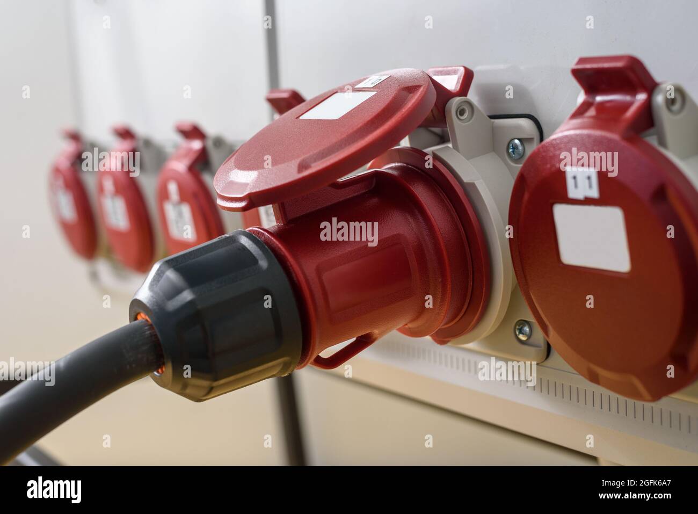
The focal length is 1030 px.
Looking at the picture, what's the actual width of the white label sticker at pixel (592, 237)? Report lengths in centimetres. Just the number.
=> 3.3
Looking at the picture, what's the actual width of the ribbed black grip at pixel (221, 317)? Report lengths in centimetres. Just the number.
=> 5.3
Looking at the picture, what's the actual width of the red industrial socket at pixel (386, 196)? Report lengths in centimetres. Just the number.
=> 10.2
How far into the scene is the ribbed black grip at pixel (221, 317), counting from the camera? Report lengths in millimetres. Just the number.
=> 370
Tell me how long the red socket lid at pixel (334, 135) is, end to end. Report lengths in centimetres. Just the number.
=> 10.7
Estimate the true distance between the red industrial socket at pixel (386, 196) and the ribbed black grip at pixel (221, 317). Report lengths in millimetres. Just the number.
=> 97
